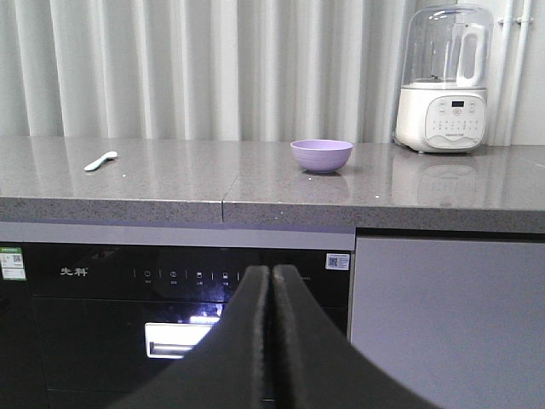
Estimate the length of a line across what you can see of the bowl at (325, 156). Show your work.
Physical size ≈ 11.5 cm
Edge pixels: (294, 156), (349, 156)
Apparent size = 349 - 294 = 55 px
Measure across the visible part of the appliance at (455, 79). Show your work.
Physical size ≈ 20.8 cm
Edge pixels: (403, 73), (484, 83)
Apparent size = √((484 - 403)² + (83 - 73)²) = 82 px
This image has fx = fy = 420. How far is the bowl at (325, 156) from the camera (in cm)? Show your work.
Depth = focal length × physical size / apparent size = 420 × 11.5 / 55 = 87.8 cm
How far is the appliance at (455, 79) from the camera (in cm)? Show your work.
Depth = focal length × physical size / apparent size = 420 × 20.8 / 82 = 106.5 cm
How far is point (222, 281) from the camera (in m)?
0.772
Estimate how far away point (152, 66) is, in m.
1.299
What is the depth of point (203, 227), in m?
0.737
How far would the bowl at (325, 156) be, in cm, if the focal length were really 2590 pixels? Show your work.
Depth = focal length × physical size / apparent size = 2590 × 11.5 / 55 = 541.5 cm
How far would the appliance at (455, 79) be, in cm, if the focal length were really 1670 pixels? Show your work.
Depth = focal length × physical size / apparent size = 1670 × 20.8 / 82 = 423.6 cm
